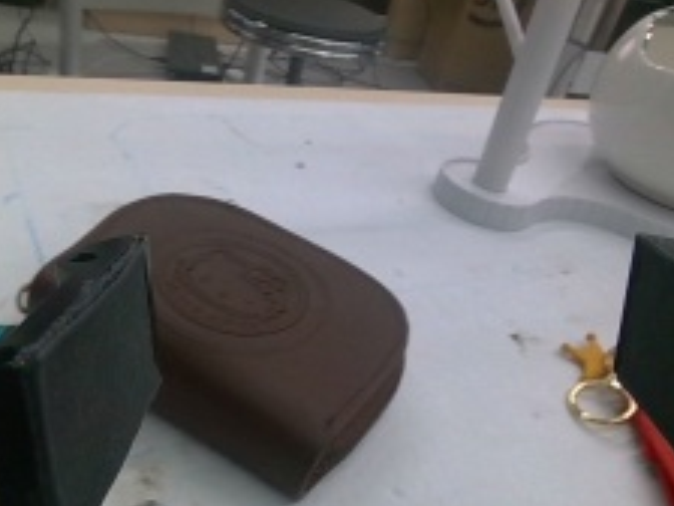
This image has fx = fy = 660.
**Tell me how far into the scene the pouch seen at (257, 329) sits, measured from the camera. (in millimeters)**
193 mm

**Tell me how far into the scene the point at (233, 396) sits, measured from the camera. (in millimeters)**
177 mm

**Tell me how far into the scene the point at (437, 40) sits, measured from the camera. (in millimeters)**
2732 mm

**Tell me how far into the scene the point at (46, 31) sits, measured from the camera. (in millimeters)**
2076 mm

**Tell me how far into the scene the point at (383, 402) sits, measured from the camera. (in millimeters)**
202 mm

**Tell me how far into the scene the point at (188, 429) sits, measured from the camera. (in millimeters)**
188 mm

